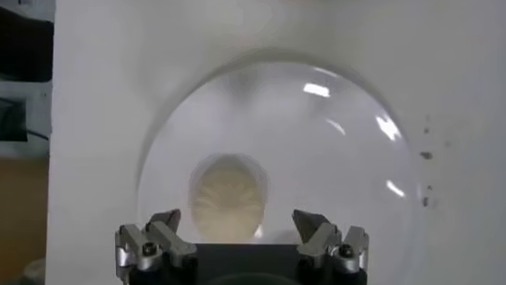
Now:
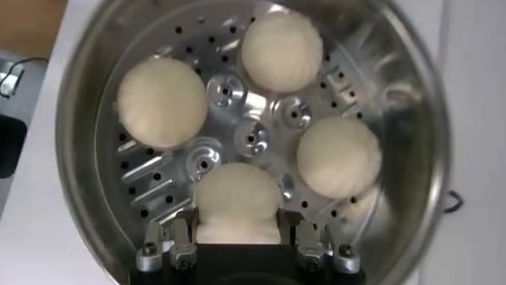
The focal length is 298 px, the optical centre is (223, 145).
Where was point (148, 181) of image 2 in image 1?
out of view
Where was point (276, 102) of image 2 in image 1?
out of view
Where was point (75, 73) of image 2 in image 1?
out of view
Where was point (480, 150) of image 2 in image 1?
out of view
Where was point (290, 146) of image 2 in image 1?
out of view
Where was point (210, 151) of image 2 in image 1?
out of view
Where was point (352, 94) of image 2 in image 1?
out of view
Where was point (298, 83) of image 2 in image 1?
out of view
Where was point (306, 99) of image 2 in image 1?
out of view
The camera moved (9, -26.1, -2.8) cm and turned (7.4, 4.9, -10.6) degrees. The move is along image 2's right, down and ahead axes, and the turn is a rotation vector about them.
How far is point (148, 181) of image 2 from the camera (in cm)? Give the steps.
Match in image 1: out of view, so can't triangulate
Depth: about 26.3 cm
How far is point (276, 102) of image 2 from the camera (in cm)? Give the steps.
Match in image 1: out of view, so can't triangulate
Depth: about 28.5 cm
